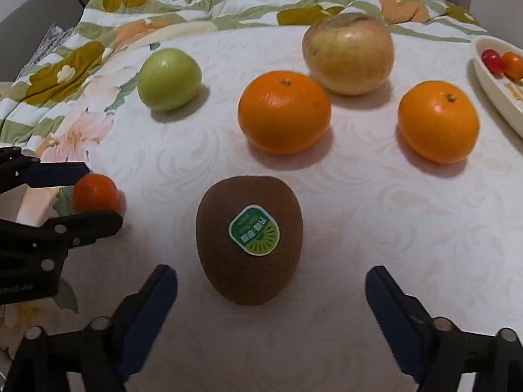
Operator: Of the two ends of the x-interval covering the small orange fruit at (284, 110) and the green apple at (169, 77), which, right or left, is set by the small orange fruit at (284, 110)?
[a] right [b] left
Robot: a
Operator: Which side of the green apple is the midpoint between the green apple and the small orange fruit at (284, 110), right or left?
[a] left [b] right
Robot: b
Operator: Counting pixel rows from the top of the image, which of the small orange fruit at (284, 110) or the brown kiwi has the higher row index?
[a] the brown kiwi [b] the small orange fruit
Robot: a
